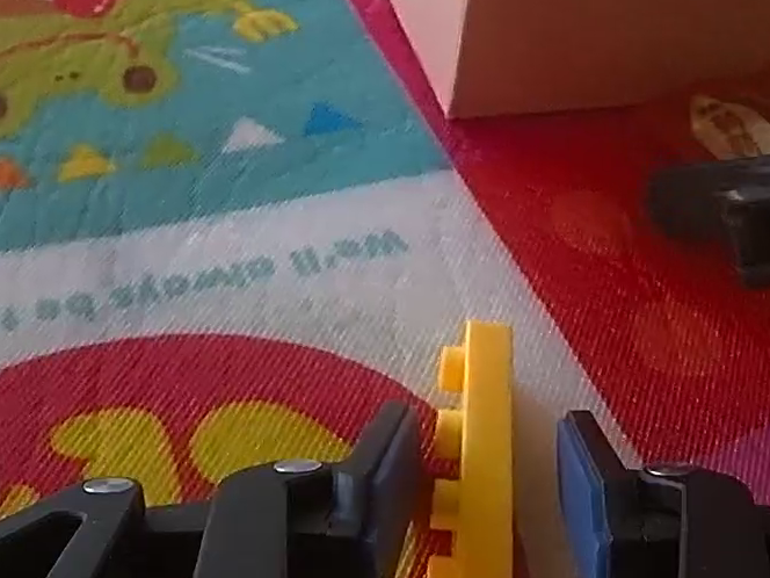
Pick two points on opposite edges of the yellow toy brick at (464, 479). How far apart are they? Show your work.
Actual size: about 1.2 cm
Edges: (436, 478), (514, 482)
Size in the image = sqrt((514 - 436)^2 + (482 - 478)^2) = 78 px
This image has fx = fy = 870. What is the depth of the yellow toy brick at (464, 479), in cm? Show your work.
Depth = focal length * actual size / size in the image = 870 * 1.2 / 78 = 13.4 cm
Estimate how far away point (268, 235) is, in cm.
20.1
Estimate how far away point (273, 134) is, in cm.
22.9
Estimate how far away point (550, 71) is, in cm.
24.2
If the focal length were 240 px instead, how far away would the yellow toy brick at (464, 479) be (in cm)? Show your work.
Depth = focal length * actual size / size in the image = 240 * 1.2 / 78 = 3.7 cm
